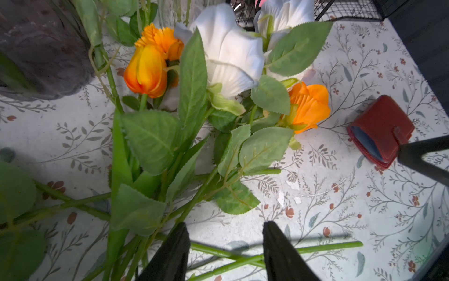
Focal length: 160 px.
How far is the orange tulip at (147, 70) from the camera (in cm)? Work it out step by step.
True size ≈ 4.0 cm
Endpoints: (141, 93), (155, 46)
Size in the image = √((155 - 141)² + (93 - 46)²) = 49 px
Depth = focal length · true size / size in the image = 160 · 4.0 / 49 = 13.1 cm
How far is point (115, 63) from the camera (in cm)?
18.4
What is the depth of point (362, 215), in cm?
21.8
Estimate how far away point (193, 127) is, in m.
0.137
